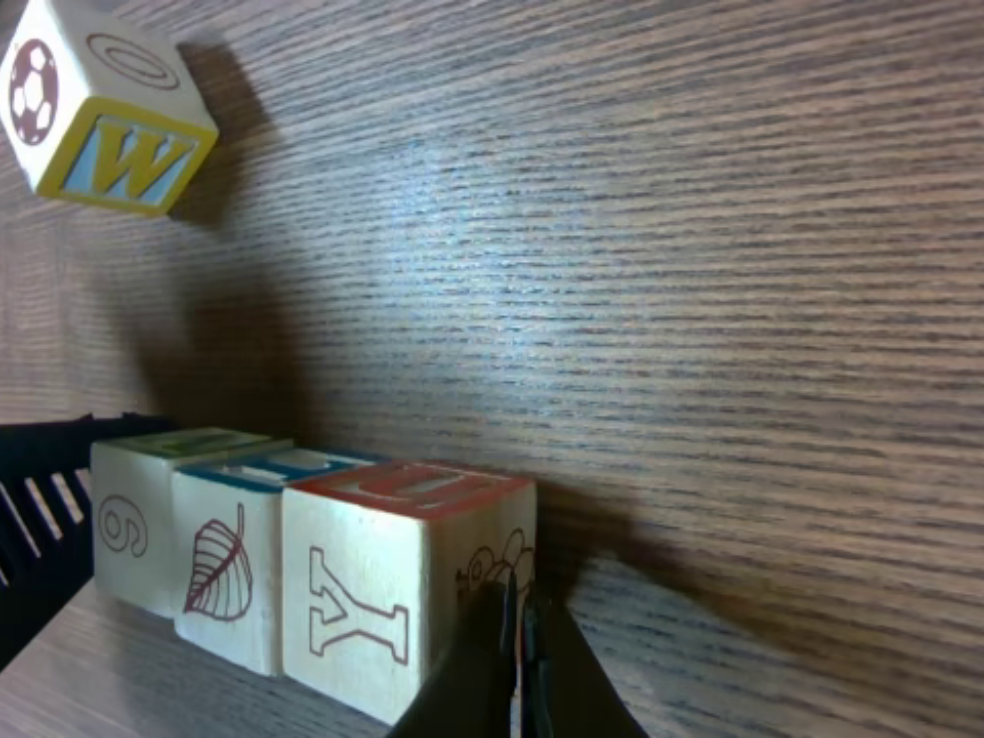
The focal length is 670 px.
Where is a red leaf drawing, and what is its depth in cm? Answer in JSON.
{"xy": [220, 595], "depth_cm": 10.7}
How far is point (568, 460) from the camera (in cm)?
11.2
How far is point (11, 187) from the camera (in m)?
0.205
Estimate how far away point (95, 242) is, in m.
0.183
